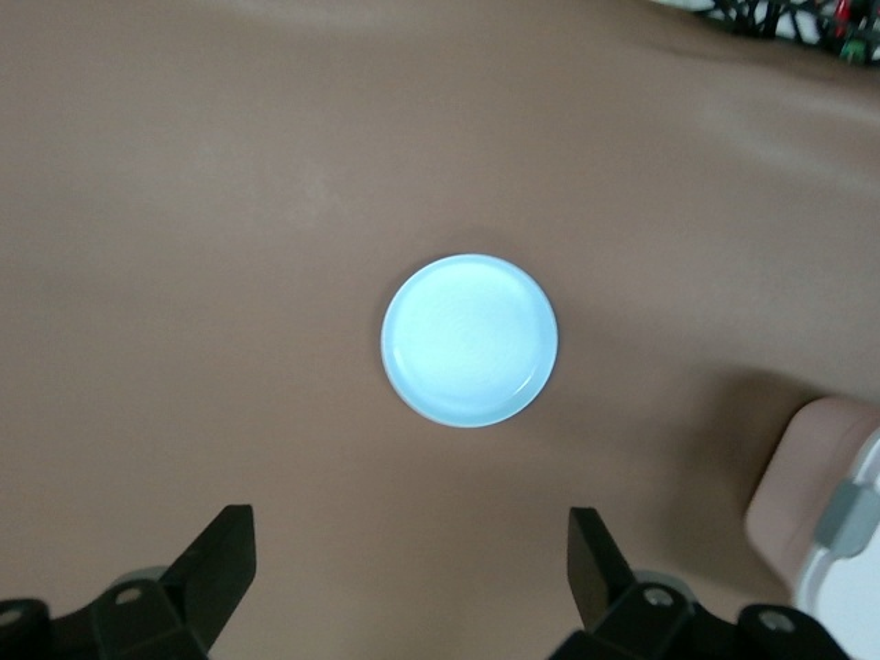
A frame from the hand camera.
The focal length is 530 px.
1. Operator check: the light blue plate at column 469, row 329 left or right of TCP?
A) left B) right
B) right
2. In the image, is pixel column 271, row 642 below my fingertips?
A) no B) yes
B) yes
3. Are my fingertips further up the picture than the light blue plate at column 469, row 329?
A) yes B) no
B) no
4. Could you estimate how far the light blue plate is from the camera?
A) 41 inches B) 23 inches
B) 23 inches
